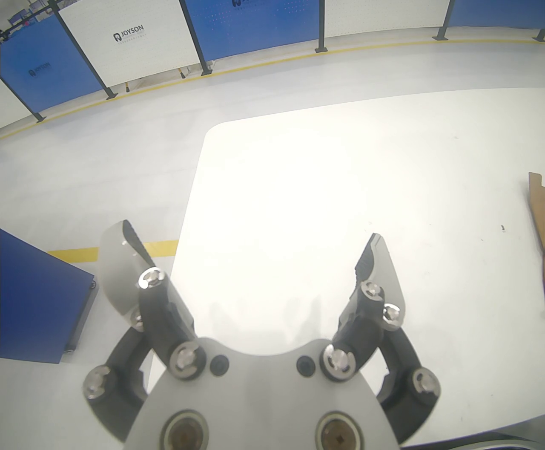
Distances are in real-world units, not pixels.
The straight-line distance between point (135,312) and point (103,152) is 271.2 cm.
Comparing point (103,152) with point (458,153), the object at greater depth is point (103,152).
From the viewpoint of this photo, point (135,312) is 7.8 cm away.
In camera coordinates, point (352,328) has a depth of 7.2 cm.
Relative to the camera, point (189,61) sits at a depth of 275.7 cm.
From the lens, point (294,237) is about 30.5 cm away.
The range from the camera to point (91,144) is 224.0 cm.
